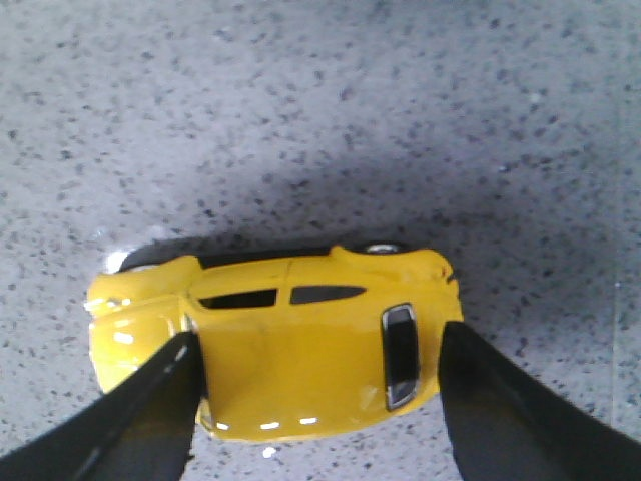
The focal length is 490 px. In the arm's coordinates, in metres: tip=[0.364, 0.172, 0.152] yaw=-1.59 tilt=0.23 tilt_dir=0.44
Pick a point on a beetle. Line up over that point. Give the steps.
Beetle: at (301, 372)
Spot straight below the gripper: (330, 364)
Error right in the picture: about -0.005 m
Error up in the picture: about 0.001 m
Picture right, in the arm's axes = (cos(yaw), sin(yaw)) = (cos(-1.59), sin(-1.59)) = (-0.019, -1.000)
Picture up, in the arm's axes = (-sin(yaw), cos(yaw)) = (1.000, -0.019)
Move = error right * picture right + error up * picture up = -0.005 * (-0.019, -1.000) + 0.001 * (1.000, -0.019) = (0.001, 0.005) m
New position = tip + move = (0.364, 0.172) + (0.001, 0.005) = (0.365, 0.177) m
Length of the move = sqrt(0.001^2 + 0.005^2) = 0.005 m
Lined up to begin with (within 0.02 m)? 0.005 < 0.02, so yes
